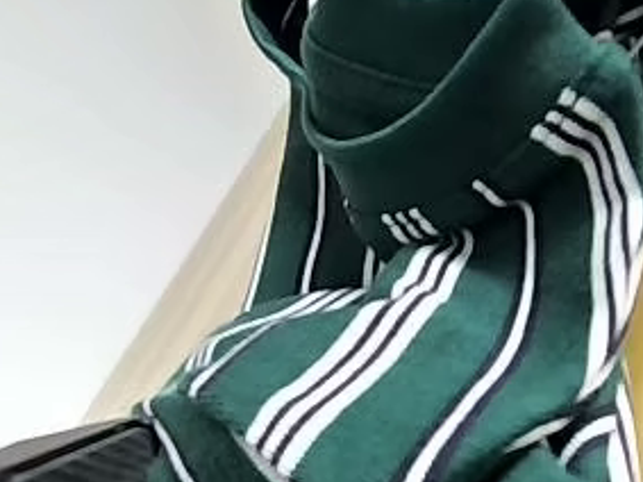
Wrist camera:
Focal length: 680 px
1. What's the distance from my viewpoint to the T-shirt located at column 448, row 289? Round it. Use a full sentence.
The distance between the lens and the T-shirt located at column 448, row 289 is 14 cm.
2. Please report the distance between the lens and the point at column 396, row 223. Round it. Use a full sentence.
Relative to the camera, the point at column 396, row 223 sits at a depth of 16 cm.
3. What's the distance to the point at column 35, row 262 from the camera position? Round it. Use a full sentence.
The camera sees the point at column 35, row 262 at a depth of 63 cm.
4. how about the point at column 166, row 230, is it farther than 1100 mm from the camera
no
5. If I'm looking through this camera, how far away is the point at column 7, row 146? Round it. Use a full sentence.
The depth of the point at column 7, row 146 is 64 cm.
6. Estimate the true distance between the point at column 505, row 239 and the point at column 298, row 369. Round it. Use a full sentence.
The point at column 505, row 239 and the point at column 298, row 369 are 5 cm apart.
